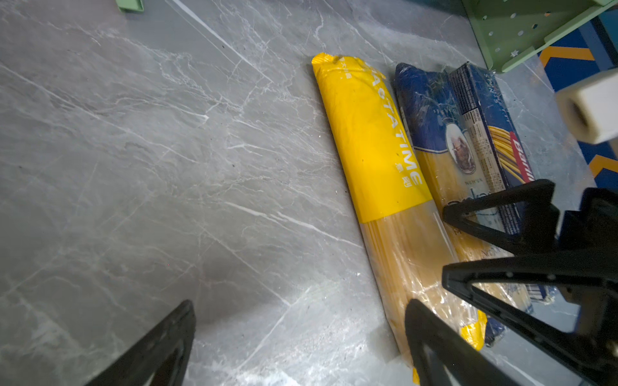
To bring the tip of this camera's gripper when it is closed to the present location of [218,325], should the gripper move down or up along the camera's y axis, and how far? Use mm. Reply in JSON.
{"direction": "down", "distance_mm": 34}

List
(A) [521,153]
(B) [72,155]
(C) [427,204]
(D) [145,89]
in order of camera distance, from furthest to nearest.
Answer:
1. (A) [521,153]
2. (C) [427,204]
3. (D) [145,89]
4. (B) [72,155]

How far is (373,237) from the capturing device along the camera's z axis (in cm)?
18.6

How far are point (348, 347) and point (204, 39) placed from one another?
0.884 ft

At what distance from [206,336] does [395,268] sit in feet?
0.479

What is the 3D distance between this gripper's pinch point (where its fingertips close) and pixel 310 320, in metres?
0.084

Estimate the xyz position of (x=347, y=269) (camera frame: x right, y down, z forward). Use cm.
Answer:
(4.0, 6.5, 18.7)

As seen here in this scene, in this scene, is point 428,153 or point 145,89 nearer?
point 145,89

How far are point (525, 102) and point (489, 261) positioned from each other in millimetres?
430

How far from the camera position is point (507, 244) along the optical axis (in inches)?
7.66

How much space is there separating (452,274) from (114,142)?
236mm

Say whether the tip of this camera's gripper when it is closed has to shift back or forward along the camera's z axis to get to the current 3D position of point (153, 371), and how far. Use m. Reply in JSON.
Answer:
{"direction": "back", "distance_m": 0.028}

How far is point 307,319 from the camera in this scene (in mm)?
165

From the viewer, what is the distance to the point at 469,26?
1.229ft

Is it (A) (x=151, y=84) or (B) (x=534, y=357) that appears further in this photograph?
(B) (x=534, y=357)

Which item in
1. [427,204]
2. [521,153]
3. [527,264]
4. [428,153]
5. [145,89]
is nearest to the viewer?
[527,264]

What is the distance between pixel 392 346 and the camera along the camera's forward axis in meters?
0.186

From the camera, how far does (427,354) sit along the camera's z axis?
0.083 m

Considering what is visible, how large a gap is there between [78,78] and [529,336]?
313 mm

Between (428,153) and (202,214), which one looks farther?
(428,153)

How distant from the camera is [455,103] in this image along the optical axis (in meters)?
0.263

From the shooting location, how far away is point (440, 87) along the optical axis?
0.835 feet

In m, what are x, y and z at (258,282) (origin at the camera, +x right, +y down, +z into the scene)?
(-0.032, 0.064, 0.159)

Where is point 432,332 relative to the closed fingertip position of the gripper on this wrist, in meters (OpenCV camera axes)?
(0.048, -0.002, -0.016)

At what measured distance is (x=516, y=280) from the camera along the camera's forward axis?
116 mm

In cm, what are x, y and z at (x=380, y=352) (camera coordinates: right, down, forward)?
(6.6, 12.8, 18.1)

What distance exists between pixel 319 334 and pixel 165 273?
0.387ft
